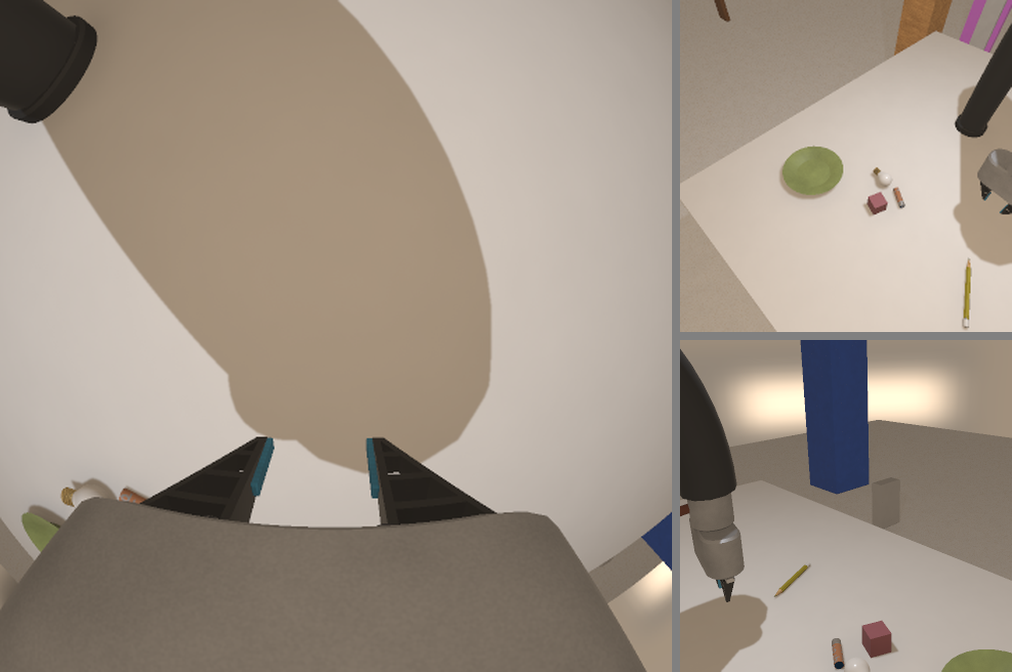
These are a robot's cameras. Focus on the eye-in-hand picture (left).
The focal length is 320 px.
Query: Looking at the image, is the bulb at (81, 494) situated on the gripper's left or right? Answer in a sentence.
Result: To center on the bulb at (81, 494), the arm must translate left.
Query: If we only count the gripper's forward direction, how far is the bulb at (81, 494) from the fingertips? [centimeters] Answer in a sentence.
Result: For the fingertips to be even with the bulb at (81, 494), the arm must advance 3.3 centimeters.
